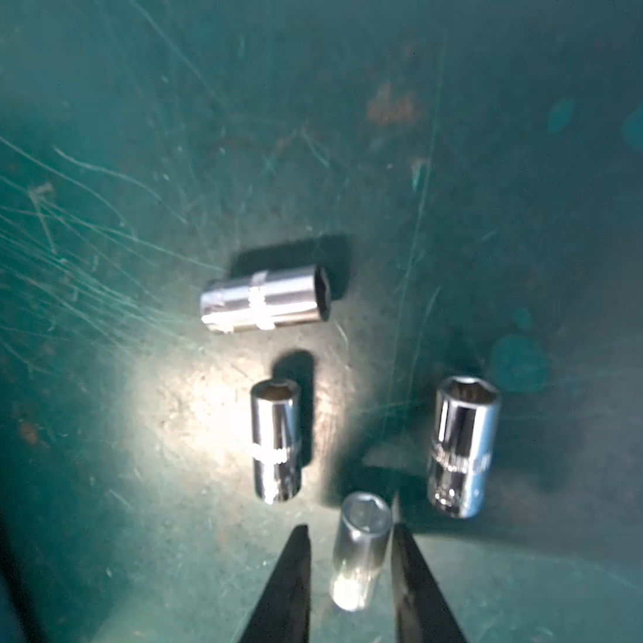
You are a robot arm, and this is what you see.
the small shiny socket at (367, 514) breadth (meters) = 0.012
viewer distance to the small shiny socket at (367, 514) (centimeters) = 9.5
